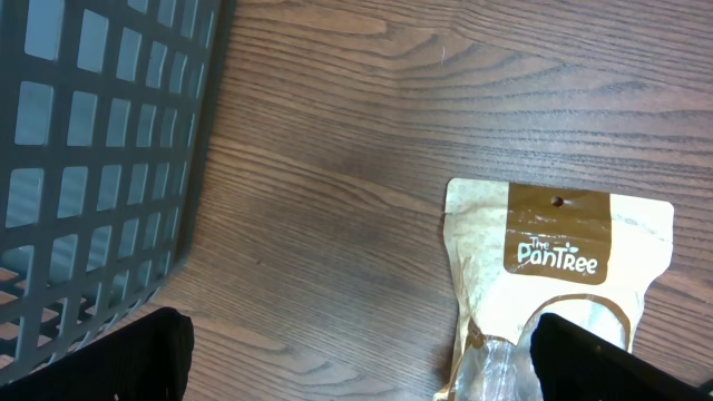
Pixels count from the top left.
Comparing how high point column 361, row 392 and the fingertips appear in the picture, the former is lower.
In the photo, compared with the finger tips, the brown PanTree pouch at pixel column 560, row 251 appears higher.
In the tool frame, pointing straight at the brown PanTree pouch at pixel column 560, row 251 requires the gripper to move down.
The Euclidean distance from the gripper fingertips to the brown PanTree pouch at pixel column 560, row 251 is 205 mm.
